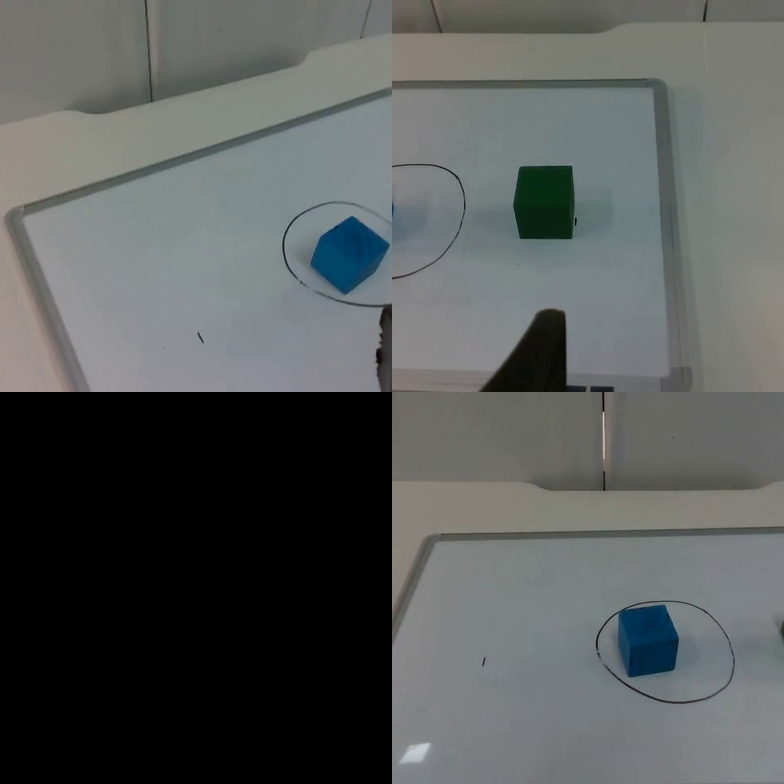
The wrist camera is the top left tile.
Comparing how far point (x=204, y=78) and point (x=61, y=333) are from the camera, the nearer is point (x=61, y=333).
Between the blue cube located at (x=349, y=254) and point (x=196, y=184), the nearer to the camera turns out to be the blue cube located at (x=349, y=254).
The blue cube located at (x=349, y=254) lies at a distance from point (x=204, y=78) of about 431 mm.
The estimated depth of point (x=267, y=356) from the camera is 450 mm.
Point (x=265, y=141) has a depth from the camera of 662 mm.
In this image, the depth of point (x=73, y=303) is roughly 486 mm.
